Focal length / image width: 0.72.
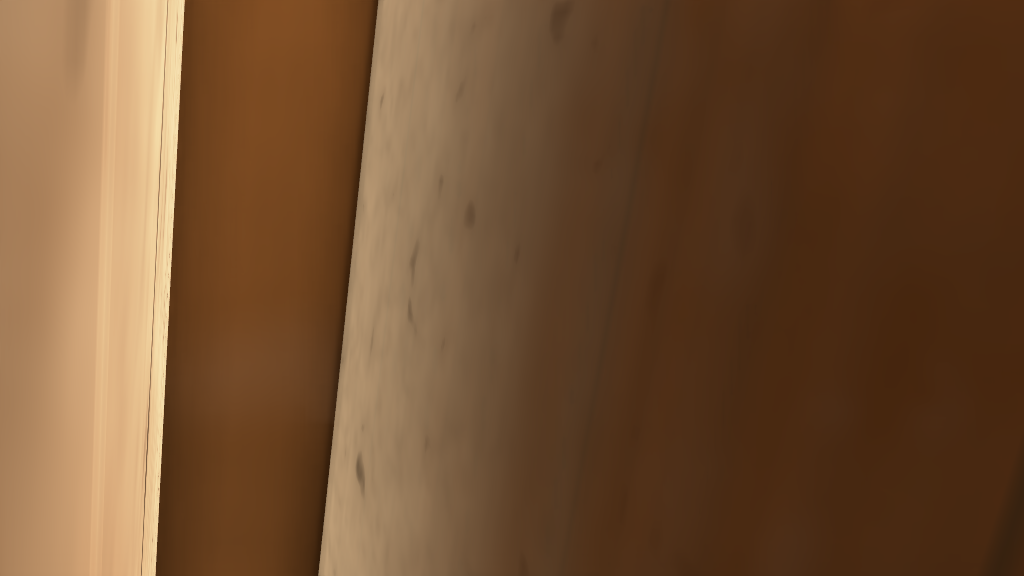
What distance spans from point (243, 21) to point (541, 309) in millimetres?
339

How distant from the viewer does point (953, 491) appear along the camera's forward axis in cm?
12.0

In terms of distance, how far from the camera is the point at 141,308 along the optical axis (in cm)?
11.1

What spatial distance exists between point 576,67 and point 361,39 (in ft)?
1.018

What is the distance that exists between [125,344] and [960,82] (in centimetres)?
12.9

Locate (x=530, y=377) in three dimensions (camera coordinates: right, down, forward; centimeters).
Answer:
(0.7, 3.2, 26.3)

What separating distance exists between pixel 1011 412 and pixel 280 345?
496 mm

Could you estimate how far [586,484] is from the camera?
22.4 centimetres

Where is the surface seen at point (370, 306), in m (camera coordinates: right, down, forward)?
(-0.092, 0.012, 0.486)

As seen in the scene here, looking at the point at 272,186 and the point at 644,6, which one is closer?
the point at 644,6

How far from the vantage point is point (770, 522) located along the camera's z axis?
155 millimetres

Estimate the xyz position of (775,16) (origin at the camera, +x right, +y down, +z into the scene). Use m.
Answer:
(0.057, -0.059, 0.161)

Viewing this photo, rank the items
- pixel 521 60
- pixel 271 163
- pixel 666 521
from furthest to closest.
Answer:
pixel 271 163
pixel 521 60
pixel 666 521

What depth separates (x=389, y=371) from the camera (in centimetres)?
43.5

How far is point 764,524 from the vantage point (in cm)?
15.7

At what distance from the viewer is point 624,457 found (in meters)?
0.206

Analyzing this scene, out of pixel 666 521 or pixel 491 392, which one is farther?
pixel 491 392

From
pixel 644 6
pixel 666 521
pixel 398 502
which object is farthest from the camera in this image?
pixel 398 502

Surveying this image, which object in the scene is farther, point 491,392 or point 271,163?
point 271,163

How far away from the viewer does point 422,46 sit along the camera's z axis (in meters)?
0.406

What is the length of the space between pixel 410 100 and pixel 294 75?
12.3 centimetres

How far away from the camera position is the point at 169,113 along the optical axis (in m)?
0.223

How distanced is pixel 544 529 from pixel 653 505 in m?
0.065
